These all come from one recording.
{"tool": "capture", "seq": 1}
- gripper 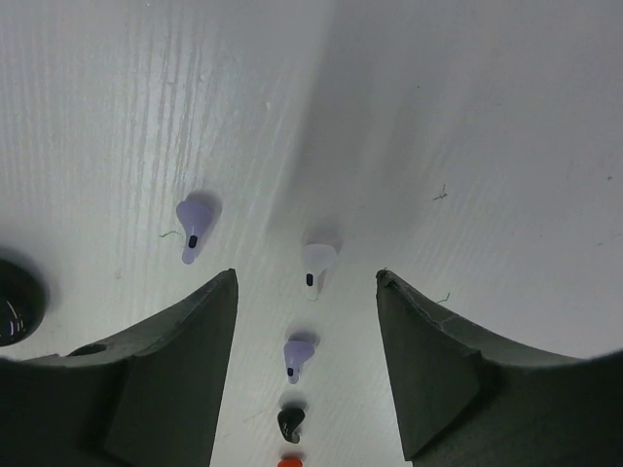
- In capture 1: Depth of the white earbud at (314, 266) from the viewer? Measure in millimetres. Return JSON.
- {"value_mm": 183}
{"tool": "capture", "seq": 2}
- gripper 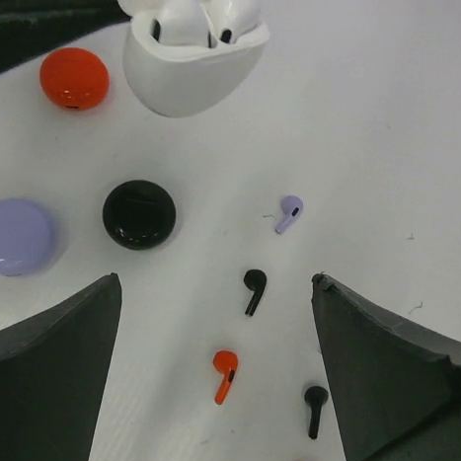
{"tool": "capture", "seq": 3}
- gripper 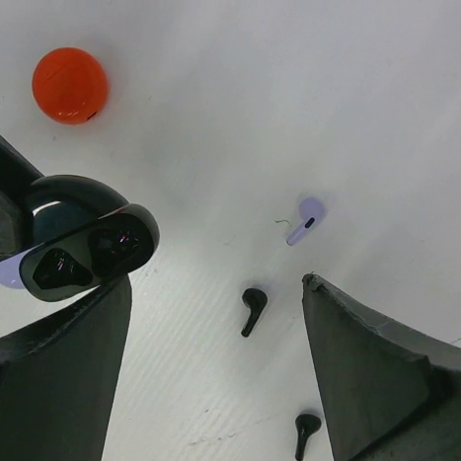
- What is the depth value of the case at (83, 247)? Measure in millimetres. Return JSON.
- {"value_mm": 113}
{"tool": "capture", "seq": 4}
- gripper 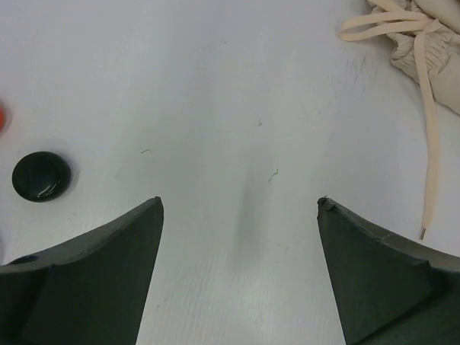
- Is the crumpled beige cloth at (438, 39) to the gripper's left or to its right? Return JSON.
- {"value": "right"}
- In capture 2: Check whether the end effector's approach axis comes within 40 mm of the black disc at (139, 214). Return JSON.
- {"value": false}
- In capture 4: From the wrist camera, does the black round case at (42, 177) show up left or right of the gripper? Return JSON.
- {"value": "left"}
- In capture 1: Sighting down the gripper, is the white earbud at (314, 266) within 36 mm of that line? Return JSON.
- {"value": true}
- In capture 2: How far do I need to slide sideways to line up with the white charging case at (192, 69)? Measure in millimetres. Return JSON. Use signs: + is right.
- {"right_mm": -6}
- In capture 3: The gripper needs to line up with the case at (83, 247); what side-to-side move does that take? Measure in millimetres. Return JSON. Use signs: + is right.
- {"right_mm": -39}
